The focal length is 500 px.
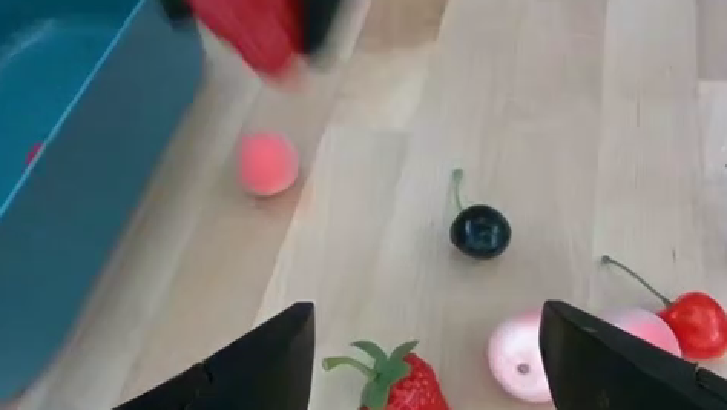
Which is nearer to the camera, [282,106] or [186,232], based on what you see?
[186,232]

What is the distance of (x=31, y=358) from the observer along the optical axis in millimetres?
211

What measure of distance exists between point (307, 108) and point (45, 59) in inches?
7.41

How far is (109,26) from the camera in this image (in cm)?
33.6

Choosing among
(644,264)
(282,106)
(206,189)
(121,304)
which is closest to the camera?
(644,264)

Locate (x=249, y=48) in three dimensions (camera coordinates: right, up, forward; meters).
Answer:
(-0.026, 0.035, 0.114)

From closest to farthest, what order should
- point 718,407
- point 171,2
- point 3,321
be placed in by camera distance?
point 718,407 < point 171,2 < point 3,321

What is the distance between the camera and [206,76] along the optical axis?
30.7 centimetres

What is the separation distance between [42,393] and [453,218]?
203 mm

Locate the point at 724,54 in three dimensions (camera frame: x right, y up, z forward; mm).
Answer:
(193, 80, 266)

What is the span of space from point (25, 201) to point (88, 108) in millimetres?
46

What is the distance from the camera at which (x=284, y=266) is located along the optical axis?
0.234 meters

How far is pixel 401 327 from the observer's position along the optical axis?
0.212m

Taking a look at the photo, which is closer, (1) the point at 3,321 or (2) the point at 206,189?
(1) the point at 3,321

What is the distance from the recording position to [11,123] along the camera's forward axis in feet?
1.002

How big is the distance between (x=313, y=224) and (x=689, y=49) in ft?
0.732

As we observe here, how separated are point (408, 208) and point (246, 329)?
0.311 feet

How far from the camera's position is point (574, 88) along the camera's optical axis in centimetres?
26.7

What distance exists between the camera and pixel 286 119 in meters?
0.282

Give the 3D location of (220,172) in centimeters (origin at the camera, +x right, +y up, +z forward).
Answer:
(-7.6, 1.7, 26.7)

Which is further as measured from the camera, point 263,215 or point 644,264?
point 263,215

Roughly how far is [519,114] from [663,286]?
0.109 meters

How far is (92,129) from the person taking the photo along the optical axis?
0.697 ft
